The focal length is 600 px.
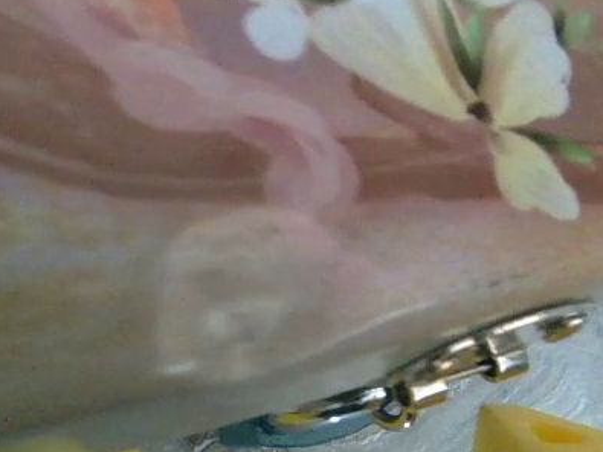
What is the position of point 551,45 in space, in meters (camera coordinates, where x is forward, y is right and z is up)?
(0.059, 0.025, 0.018)

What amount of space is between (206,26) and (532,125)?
31mm

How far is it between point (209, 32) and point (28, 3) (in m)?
0.013

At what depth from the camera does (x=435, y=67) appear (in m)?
0.053

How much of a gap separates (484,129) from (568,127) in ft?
0.033

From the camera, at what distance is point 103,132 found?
41mm

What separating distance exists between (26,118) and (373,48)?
29 millimetres

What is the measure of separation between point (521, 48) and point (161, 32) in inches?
1.35

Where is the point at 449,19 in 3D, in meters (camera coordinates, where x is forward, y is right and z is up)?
(0.055, 0.014, 0.019)

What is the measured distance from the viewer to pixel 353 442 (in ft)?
0.416

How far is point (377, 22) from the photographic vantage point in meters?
0.052

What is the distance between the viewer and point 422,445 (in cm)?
13.3

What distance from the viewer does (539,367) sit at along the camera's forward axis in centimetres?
15.2

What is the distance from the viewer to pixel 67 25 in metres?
0.041

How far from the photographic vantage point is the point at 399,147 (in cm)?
5.0

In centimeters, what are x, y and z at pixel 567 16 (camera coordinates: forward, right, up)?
(6.1, 2.7, 2.2)

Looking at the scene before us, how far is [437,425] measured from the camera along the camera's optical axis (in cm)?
13.6
